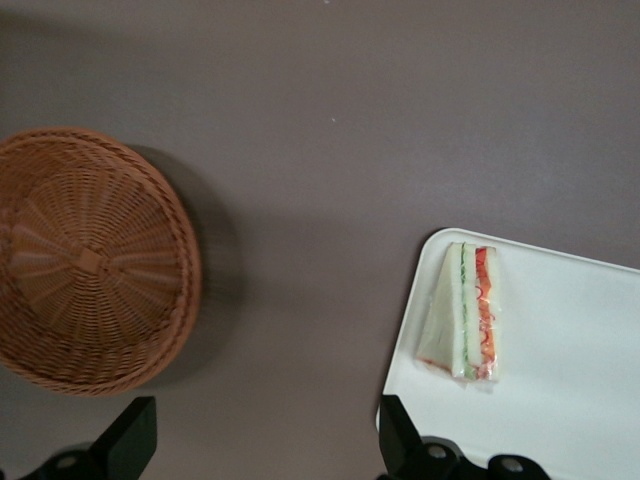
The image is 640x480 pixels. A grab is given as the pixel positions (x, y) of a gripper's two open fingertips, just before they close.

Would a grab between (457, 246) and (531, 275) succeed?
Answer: No

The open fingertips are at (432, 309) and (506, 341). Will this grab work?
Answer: Yes

